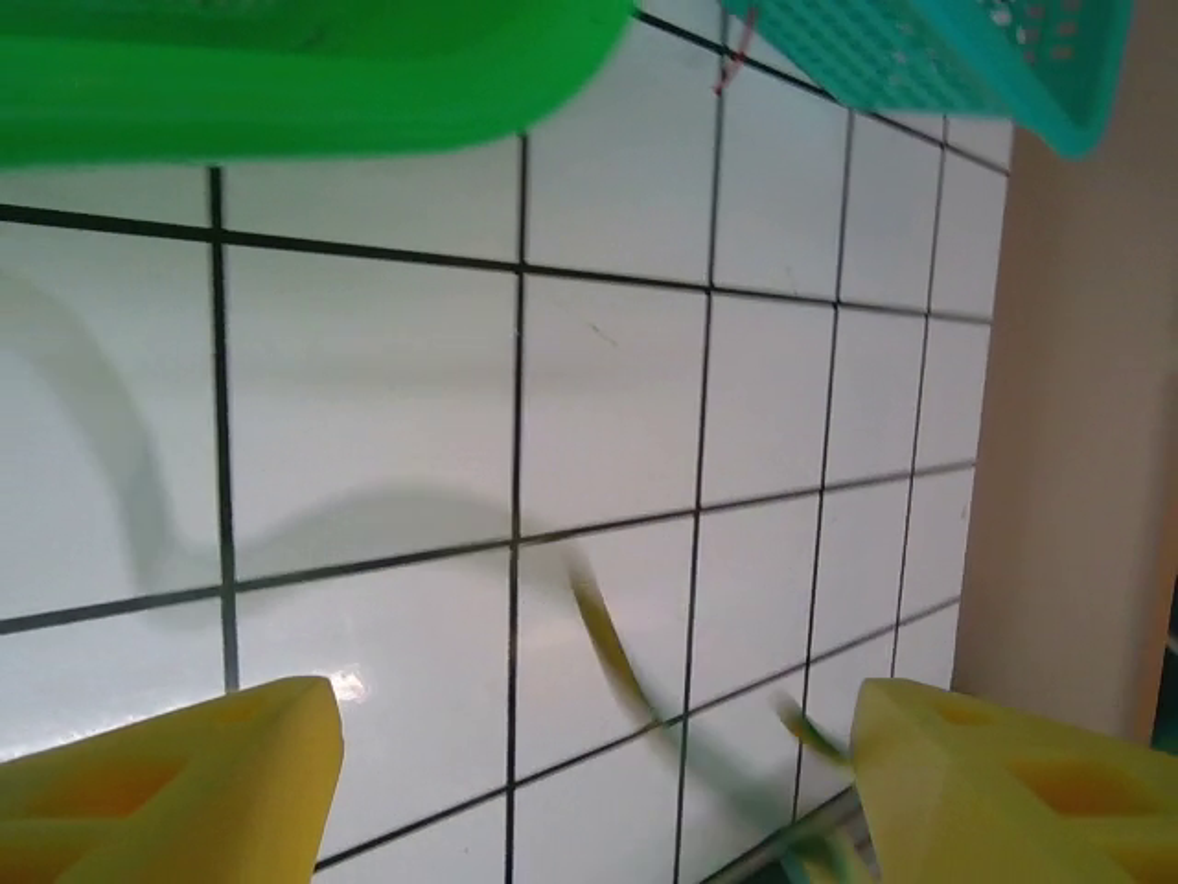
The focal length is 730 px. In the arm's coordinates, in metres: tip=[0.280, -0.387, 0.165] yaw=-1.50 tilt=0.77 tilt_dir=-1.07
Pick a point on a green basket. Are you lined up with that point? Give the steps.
Green basket: pixel (107, 78)
Going straight down, the gripper lands at: (238, 498)
Error right in the image ≈ -0.037 m
Error up in the image ≈ 0.084 m
Image right, in the arm's axes = (cos(yaw), sin(yaw)) = (cos(-1.50), sin(-1.50)) = (0.071, -0.997)
Image up, in the arm's axes = (-sin(yaw), cos(yaw)) = (0.997, 0.071)
Move = error right × image right + error up × image up = -0.037 × (0.071, -0.997) + 0.084 × (0.997, 0.071) = (0.081, 0.043) m
Target = tip + move = (0.280, -0.387) + (0.081, 0.043) = (0.361, -0.344) m
Distance to move = √(0.081² + 0.043²) = 0.092 m
Lined up (within 0.02 m)? 0.092 ≥ 0.02, so no
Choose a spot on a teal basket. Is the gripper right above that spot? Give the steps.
Teal basket: pixel (860, 50)
Going straight down, the gripper lands at: (238, 498)
Error right in the image ≈ 0.231 m
Error up in the image ≈ 0.158 m
Image right, in the arm's axes = (cos(yaw), sin(yaw)) = (cos(-1.50), sin(-1.50)) = (0.071, -0.997)
Image up, in the arm's axes = (-sin(yaw), cos(yaw)) = (0.997, 0.071)
Move = error right × image right + error up × image up = 0.231 × (0.071, -0.997) + 0.158 × (0.997, 0.071) = (0.174, -0.219) m
Target = tip + move = (0.280, -0.387) + (0.174, -0.219) = (0.454, -0.606) m
Distance to move = √(0.174² + (-0.219)²) = 0.280 m
Lined up (within 0.02 m)? 0.280 ≥ 0.02, so no
